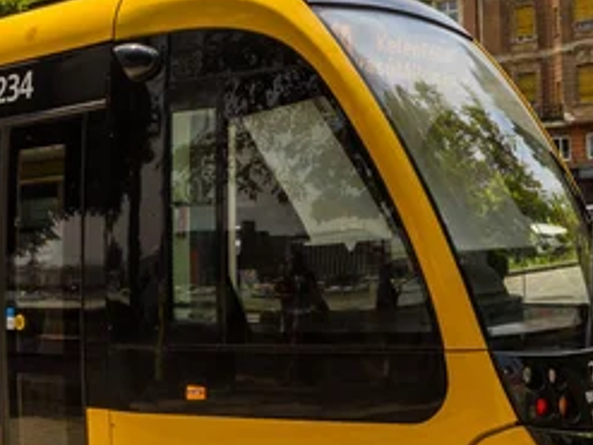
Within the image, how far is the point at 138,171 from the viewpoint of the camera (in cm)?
575

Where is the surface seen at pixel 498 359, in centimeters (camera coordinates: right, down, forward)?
(88, 59, 478)

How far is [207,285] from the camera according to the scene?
215 inches

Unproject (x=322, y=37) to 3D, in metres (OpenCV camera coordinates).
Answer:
(0.13, -0.89, 5.27)

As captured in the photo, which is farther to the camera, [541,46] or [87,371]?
[541,46]

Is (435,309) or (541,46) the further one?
(541,46)

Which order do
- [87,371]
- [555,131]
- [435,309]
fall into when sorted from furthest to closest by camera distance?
[555,131]
[87,371]
[435,309]

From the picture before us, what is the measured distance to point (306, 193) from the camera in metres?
5.23

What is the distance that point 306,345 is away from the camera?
516 centimetres

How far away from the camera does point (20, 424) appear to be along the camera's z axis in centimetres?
621

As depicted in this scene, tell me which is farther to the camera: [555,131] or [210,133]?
[555,131]

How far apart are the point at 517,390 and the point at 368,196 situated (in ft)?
3.58

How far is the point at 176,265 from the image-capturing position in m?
5.54

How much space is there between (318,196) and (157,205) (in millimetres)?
919

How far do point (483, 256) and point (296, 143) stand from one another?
1.05m

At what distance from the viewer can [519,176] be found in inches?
215

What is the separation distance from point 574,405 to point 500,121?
5.04 feet

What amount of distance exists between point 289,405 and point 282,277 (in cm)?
59

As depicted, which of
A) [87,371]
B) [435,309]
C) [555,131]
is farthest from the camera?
[555,131]

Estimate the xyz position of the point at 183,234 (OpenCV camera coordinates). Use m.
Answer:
(-0.56, 0.06, 5.53)

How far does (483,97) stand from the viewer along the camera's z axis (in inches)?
224

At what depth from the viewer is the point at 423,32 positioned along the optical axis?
583 centimetres

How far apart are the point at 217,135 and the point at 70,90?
114cm
